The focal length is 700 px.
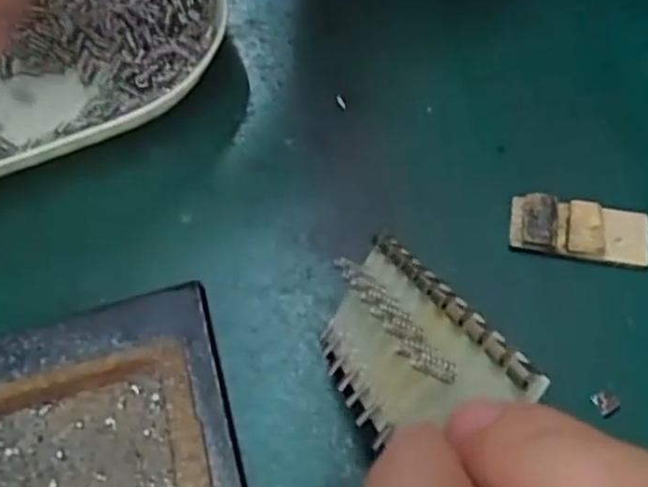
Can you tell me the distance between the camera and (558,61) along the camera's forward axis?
0.242m

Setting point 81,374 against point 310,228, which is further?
point 310,228

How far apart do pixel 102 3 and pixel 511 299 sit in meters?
0.184

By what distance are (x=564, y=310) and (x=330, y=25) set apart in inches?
5.13

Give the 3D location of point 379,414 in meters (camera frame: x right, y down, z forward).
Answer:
(0.012, 0.036, 0.147)

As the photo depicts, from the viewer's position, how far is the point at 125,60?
0.250 meters

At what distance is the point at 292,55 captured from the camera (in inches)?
10.06

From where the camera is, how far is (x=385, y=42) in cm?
25.0

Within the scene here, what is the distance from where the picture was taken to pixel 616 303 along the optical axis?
0.666 ft

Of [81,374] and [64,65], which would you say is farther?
[64,65]

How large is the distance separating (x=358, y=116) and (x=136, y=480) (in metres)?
0.136

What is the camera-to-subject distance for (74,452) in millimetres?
189

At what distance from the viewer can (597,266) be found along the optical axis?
20.7 cm

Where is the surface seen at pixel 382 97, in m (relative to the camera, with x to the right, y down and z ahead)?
(0.020, -0.051, 0.245)

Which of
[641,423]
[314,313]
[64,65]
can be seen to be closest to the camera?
[641,423]

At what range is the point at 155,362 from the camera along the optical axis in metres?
0.191

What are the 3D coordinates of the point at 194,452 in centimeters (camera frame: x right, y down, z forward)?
(-3.3, 5.3, 17.6)

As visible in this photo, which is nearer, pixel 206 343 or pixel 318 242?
pixel 206 343

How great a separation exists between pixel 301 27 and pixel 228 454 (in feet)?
0.510

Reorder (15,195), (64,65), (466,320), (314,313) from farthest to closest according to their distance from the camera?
(64,65), (15,195), (314,313), (466,320)

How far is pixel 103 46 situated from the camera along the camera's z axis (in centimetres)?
25.8

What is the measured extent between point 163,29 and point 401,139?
0.095 meters

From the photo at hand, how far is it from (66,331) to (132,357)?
2.2 cm
